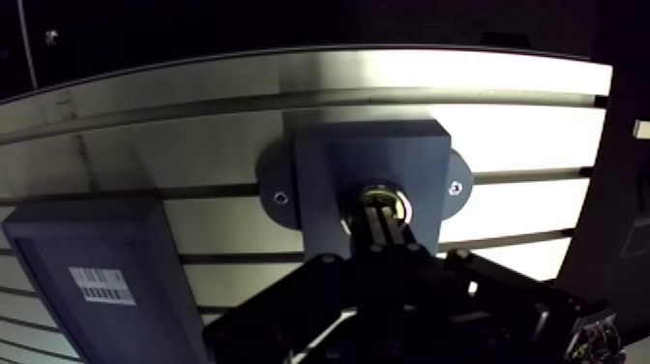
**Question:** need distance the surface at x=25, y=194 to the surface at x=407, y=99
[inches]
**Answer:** Roughly 10.4 in.

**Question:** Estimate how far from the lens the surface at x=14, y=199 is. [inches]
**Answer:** Close to 8.5 in.

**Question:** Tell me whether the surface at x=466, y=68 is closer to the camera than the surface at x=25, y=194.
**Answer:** yes

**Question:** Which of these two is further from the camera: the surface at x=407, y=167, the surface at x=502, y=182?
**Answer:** The surface at x=502, y=182 is more distant.

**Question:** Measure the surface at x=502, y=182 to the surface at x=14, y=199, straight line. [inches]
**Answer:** Best guess: 13.5 in.

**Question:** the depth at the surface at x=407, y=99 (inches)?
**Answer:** That's 7.4 in.

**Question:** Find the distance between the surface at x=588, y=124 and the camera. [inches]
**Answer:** 7.3 in or so.

